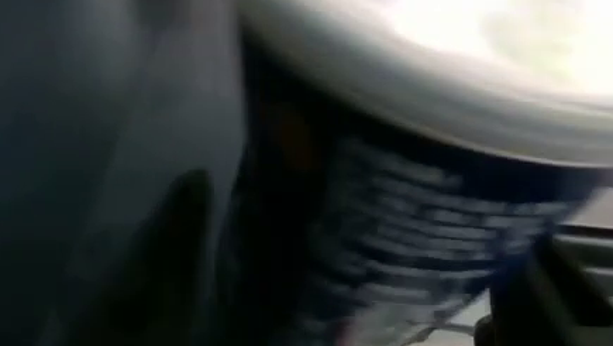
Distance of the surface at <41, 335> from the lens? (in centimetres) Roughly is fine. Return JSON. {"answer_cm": 21}
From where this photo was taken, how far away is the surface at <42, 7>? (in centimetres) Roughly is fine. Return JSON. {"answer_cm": 36}
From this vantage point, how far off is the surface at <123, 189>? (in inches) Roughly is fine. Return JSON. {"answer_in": 11}
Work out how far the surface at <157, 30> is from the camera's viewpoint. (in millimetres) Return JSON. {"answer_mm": 363}
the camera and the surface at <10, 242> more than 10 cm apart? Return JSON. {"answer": true}
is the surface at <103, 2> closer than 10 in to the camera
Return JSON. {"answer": false}
